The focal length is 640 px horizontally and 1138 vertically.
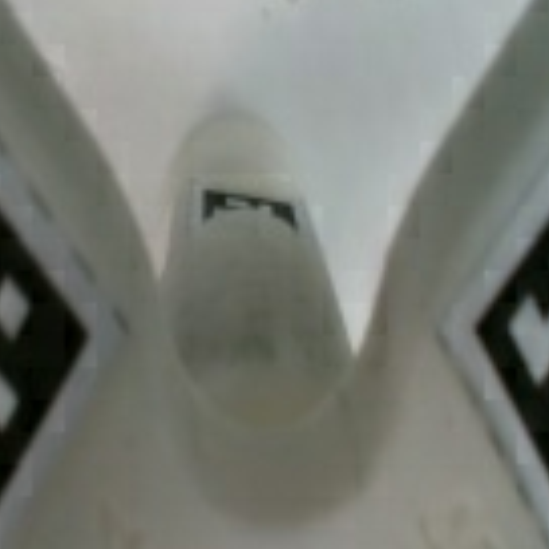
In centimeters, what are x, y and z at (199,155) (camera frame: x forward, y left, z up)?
(16.4, 1.9, 1.7)

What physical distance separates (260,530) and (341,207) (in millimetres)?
118

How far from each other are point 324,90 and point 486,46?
43 mm

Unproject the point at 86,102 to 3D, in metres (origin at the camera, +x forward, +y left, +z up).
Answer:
(0.170, 0.050, 0.026)

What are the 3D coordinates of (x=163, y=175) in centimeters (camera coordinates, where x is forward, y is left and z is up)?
(17.5, 3.1, 1.5)

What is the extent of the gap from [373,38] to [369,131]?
0.55 inches

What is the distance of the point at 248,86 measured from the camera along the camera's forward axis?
0.567 feet

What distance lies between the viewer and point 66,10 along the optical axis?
165 mm

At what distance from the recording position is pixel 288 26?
17.1cm

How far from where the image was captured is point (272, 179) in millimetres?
157

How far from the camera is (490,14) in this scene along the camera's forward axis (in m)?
0.175

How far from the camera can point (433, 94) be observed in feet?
0.582

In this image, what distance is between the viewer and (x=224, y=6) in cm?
16.9

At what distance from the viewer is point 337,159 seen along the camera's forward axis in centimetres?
17.8

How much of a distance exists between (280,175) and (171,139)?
32 millimetres

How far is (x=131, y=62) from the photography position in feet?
0.554
